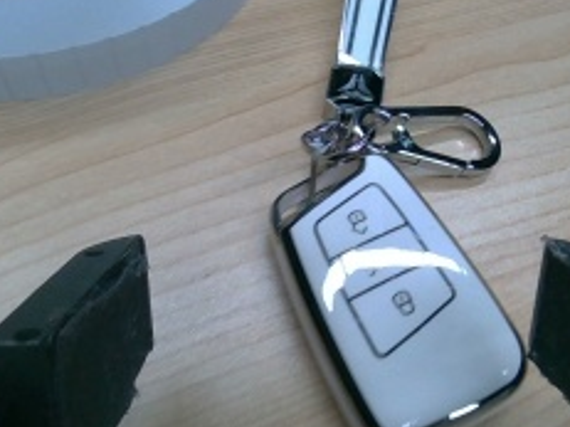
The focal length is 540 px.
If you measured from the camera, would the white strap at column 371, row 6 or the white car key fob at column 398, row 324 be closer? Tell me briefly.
Closer: the white car key fob
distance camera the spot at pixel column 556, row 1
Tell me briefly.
Close to 20.1 cm.
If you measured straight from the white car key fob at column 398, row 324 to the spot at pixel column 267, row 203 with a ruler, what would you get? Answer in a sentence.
It's about 5.0 cm.
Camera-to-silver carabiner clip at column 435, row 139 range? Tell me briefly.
16.0 cm, roughly.
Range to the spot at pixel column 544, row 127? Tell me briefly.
16.6 cm, roughly.
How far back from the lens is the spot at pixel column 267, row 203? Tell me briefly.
14.3 cm from the camera.
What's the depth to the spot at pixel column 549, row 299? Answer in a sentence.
The camera is 9.1 cm from the spot at pixel column 549, row 299.
